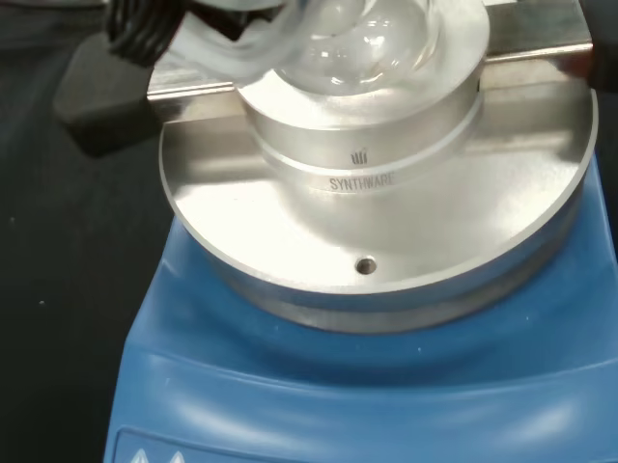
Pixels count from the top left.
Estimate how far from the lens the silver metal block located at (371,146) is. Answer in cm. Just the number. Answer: 16.3
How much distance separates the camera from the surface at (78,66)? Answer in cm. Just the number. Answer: 19.6
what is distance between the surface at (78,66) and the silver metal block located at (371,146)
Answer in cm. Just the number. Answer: 10.4
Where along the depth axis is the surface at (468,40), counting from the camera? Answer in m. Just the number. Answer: 0.166
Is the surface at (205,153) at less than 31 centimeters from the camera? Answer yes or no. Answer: yes
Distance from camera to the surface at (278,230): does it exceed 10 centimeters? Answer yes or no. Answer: yes
